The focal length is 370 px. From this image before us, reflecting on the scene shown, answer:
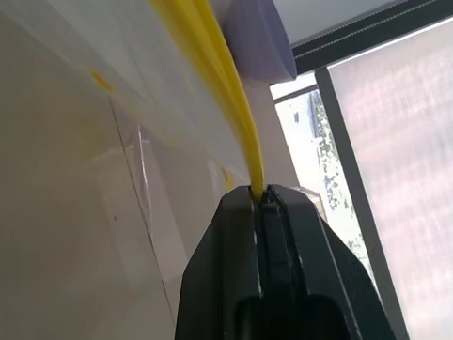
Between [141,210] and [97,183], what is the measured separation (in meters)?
0.034

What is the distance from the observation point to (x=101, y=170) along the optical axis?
19.0 cm

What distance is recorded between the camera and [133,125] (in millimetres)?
225

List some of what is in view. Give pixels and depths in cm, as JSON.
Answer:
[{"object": "strip", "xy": [194, 54], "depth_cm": 6.6}]

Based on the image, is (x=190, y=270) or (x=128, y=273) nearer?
(x=190, y=270)

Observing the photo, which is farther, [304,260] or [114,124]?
[114,124]

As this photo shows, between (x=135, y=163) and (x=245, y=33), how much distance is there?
26.2 centimetres

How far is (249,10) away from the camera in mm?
415

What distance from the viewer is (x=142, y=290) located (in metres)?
0.193

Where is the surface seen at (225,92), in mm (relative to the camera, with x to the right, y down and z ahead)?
(0, -14, 68)

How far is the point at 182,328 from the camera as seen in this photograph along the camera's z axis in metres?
0.060

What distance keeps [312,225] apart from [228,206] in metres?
0.017

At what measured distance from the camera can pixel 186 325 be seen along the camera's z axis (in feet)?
0.198

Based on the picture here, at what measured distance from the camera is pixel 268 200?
0.270ft

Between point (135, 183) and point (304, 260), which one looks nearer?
point (304, 260)

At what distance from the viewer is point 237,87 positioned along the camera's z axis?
69mm

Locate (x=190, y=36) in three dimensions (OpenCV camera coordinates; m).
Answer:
(-0.006, -0.023, 0.064)

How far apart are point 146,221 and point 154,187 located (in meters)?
0.025
